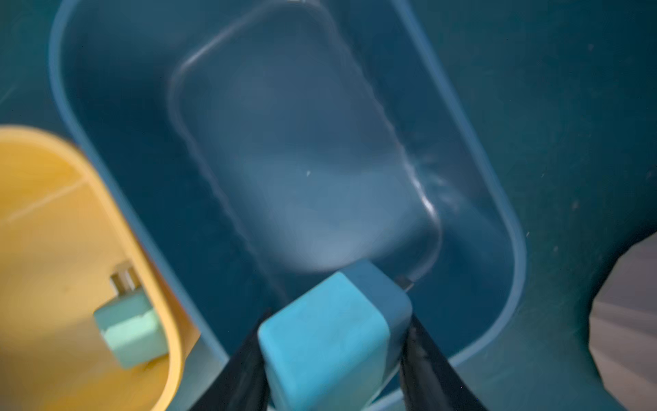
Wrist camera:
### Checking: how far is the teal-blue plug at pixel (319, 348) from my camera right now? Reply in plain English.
The range from the camera to the teal-blue plug at pixel (319, 348) is 2.6 inches.

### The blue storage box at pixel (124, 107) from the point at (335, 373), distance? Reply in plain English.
The segment joining the blue storage box at pixel (124, 107) and the point at (335, 373) has a length of 6.8 inches.

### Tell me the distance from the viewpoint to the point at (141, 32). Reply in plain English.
From where the picture was taken, the point at (141, 32) is about 5.3 inches away.

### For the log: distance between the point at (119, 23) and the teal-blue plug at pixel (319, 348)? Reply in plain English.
The estimated distance from the teal-blue plug at pixel (319, 348) to the point at (119, 23) is 7.1 inches.

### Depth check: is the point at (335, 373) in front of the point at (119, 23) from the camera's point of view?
yes

